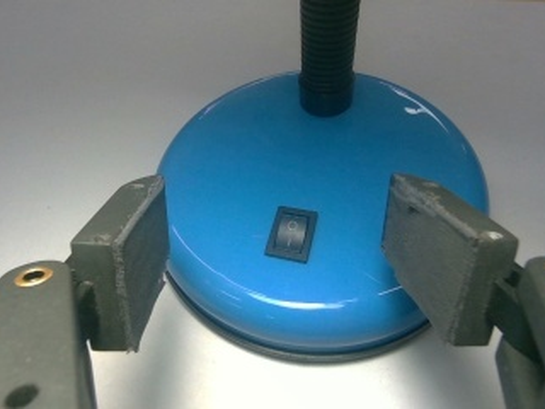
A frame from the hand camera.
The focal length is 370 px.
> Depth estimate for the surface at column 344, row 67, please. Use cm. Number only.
15.8
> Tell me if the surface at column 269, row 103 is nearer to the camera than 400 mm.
yes
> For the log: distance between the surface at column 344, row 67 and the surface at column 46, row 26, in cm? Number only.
27.4
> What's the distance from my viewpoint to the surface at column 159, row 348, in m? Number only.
0.139
